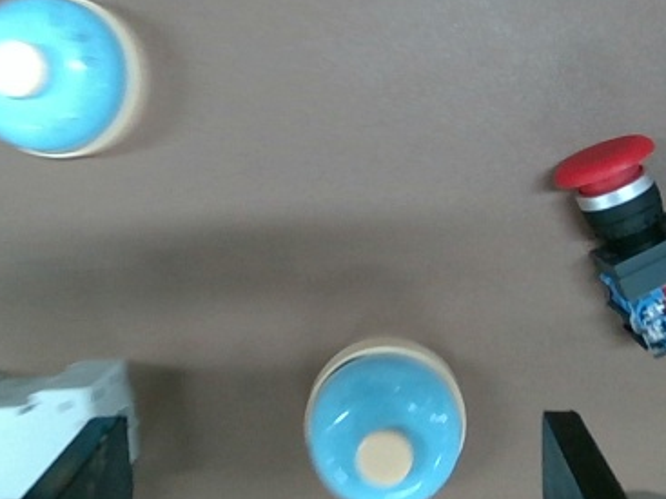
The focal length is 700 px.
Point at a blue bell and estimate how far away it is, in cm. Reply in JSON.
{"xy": [383, 425], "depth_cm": 25.4}
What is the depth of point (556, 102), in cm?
28.2
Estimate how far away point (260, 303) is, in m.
0.288
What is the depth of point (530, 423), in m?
0.292
